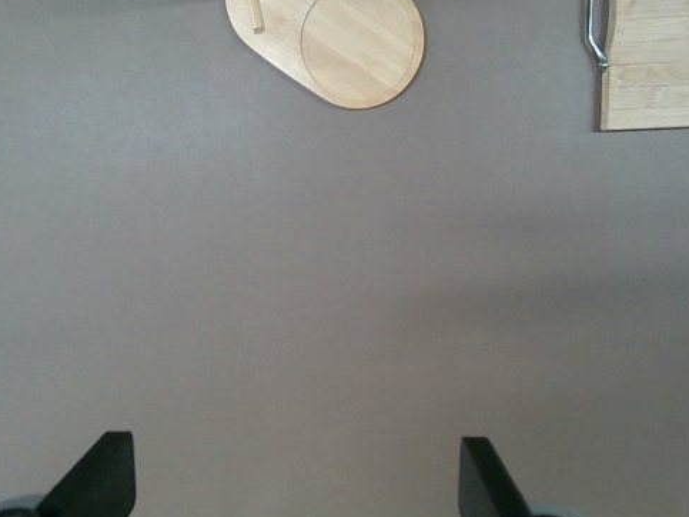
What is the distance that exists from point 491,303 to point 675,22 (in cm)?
34.3

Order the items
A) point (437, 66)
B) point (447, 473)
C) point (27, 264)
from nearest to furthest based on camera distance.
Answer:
point (437, 66), point (27, 264), point (447, 473)

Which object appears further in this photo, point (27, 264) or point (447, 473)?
point (447, 473)

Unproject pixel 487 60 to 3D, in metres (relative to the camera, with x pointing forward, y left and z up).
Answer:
(0.587, -0.151, 0.209)

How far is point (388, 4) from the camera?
0.568 metres

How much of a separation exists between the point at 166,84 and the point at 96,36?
0.293 feet

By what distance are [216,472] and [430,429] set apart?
26.5cm

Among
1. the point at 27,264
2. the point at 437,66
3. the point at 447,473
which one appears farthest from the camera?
the point at 447,473

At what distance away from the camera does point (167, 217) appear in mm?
616

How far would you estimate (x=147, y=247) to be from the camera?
0.622 meters

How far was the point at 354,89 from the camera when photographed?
0.583 m

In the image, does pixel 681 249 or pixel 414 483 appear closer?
pixel 681 249

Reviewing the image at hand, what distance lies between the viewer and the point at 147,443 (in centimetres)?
66.3

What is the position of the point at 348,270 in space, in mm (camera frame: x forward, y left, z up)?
(626, -4, -14)

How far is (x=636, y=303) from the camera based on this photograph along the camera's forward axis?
2.073 ft

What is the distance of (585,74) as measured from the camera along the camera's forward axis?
23.18 inches

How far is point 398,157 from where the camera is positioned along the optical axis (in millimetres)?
605

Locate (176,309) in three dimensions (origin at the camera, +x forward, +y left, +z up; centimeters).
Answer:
(63.5, 19.5, -5.8)

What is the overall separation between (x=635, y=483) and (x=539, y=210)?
355 mm

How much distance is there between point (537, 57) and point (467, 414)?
40.7 cm

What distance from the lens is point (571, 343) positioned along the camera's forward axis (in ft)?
2.102

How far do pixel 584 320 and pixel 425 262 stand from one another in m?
0.195

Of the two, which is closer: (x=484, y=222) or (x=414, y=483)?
(x=484, y=222)
